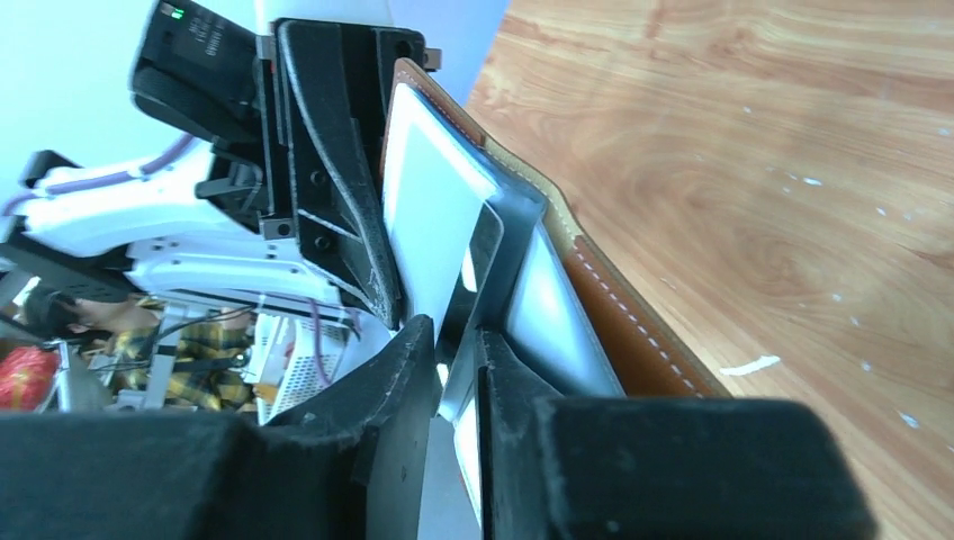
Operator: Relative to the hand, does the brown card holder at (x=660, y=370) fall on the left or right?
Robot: right
